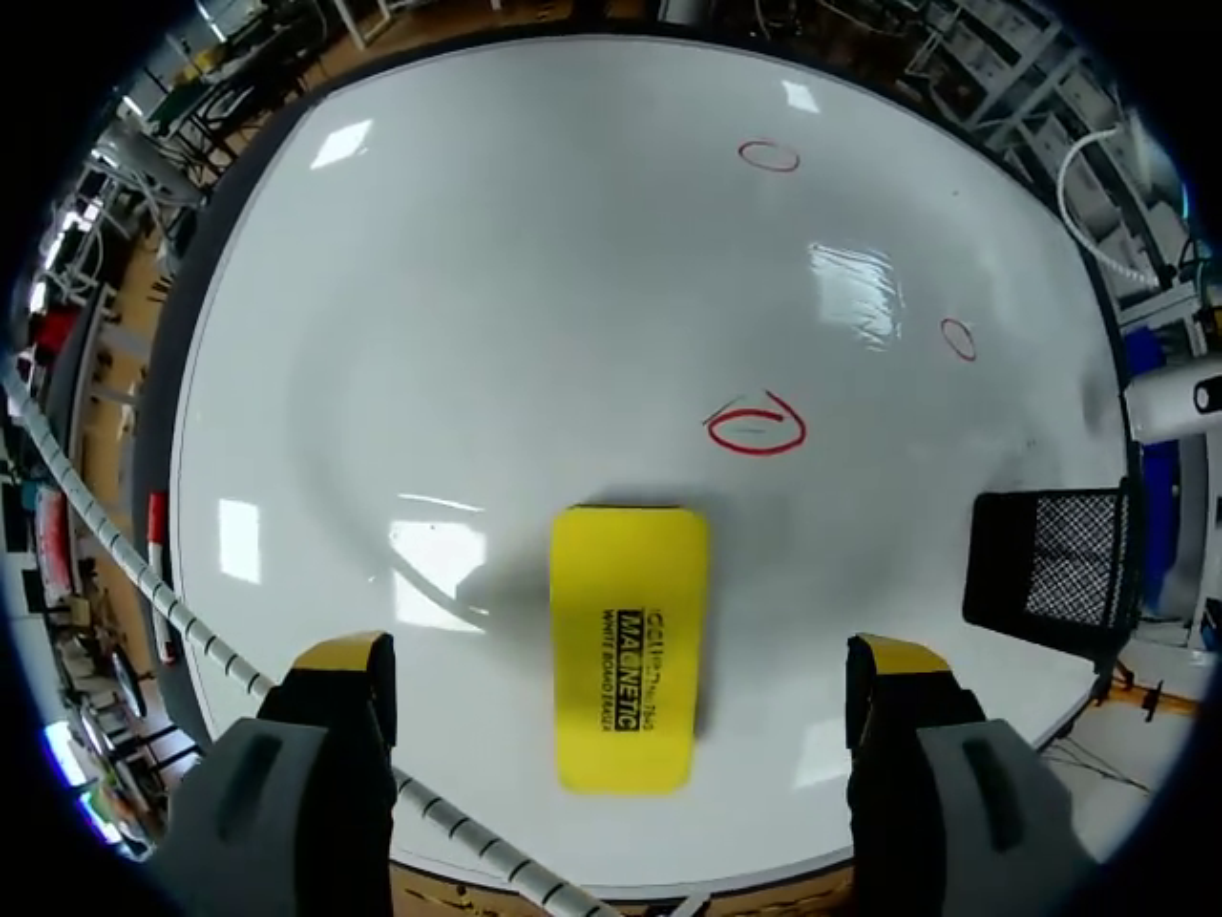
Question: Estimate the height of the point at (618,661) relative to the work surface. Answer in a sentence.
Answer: It's 3.3 centimetres up.

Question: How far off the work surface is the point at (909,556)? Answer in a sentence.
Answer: Its height is 0.0 centimetres.

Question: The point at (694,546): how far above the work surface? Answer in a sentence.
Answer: Its height is 3.3 centimetres.

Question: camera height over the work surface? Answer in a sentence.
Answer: The camera is at 14.9 centimetres.

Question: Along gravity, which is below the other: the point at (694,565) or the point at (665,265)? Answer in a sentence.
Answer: The point at (665,265) is lower.

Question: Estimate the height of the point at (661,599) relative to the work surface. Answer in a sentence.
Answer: Its height is 3.3 centimetres.

